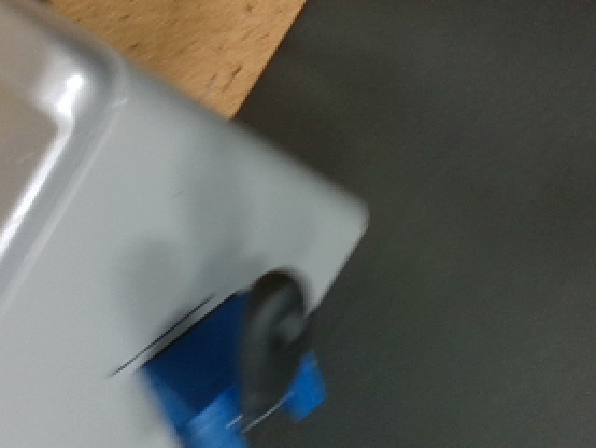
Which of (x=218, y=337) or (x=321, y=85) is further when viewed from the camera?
(x=321, y=85)

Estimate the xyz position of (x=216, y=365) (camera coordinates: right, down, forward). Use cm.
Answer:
(-3.0, 5.2, 24.2)

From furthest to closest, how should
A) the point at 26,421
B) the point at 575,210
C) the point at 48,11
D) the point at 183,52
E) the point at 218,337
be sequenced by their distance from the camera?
the point at 183,52, the point at 575,210, the point at 218,337, the point at 26,421, the point at 48,11

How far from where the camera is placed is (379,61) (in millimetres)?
550

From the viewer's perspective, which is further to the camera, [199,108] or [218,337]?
[218,337]

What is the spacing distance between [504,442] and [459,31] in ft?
1.02

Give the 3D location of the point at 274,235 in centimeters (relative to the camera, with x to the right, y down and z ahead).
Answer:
(-1.0, 0.5, 27.8)

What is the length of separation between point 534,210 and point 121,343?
0.32 m

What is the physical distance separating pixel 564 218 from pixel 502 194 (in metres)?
0.04

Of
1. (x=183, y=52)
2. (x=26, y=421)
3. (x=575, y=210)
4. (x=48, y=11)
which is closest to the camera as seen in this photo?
(x=48, y=11)

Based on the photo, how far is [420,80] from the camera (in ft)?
1.73

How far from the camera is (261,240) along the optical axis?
0.27m

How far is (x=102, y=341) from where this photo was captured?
0.23 meters

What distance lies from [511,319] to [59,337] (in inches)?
12.49

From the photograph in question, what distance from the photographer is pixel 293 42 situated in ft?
1.95

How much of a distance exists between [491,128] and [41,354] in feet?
1.23

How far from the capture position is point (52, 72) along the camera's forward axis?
7.03 inches

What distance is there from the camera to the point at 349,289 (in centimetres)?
50.1

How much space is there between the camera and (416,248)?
0.49m

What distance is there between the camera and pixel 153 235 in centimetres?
22.4

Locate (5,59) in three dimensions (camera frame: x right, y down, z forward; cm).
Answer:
(-8.0, -4.5, 18.1)

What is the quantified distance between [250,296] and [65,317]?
0.228 ft

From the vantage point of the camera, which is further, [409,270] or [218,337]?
[409,270]
